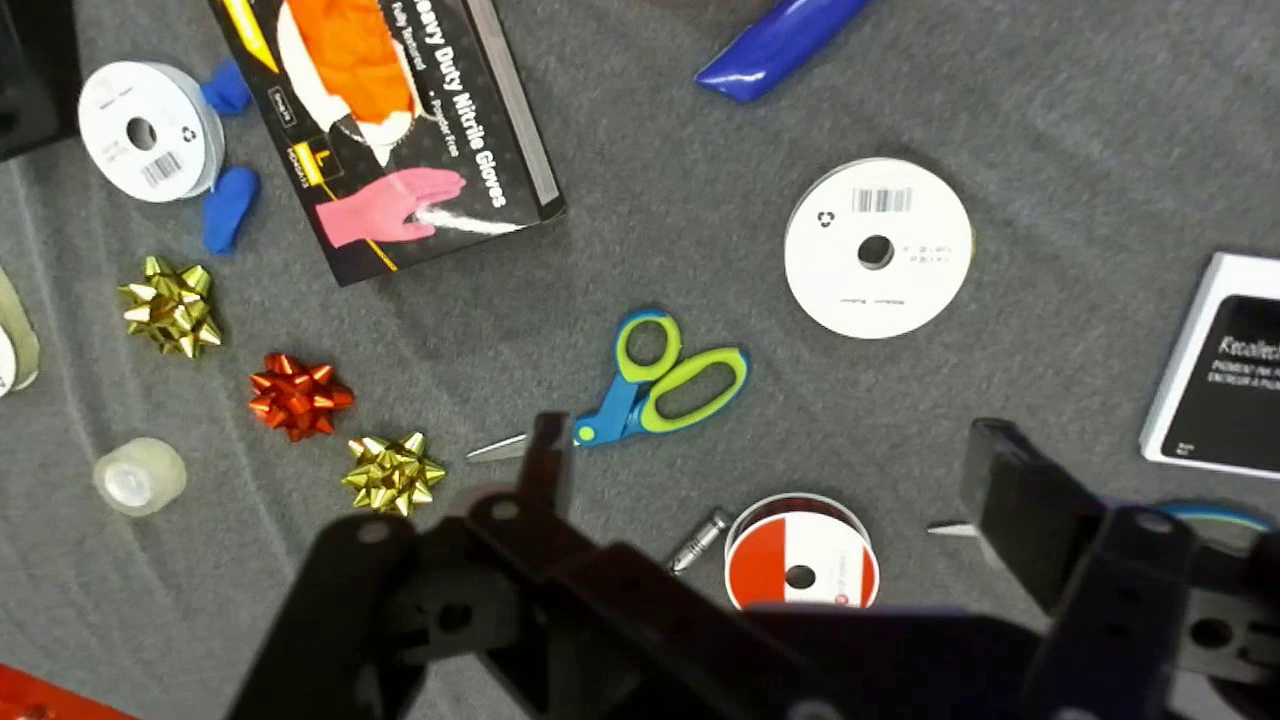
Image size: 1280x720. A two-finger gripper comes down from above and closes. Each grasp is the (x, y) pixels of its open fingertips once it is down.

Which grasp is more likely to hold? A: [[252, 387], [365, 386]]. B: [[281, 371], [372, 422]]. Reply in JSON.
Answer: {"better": "A", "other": "finger_hits_object"}

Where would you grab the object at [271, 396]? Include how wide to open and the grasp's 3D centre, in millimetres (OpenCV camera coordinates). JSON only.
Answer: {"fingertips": [[315, 447], [322, 344]], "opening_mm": 82, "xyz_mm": [-226, 24, 516]}

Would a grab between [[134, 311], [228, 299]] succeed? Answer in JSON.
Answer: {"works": true}

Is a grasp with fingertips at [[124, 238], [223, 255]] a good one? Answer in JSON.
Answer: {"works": false, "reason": "slips"}

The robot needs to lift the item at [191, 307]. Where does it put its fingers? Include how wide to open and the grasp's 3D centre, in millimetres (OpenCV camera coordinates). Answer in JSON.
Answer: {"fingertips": [[167, 242], [201, 363]], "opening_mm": 86, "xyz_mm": [-314, -40, 505]}

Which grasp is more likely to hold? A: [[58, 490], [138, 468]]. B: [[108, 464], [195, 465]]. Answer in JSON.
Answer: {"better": "B", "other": "finger_hits_object"}

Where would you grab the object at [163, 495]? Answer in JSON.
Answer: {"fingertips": [[120, 430], [185, 507]]}

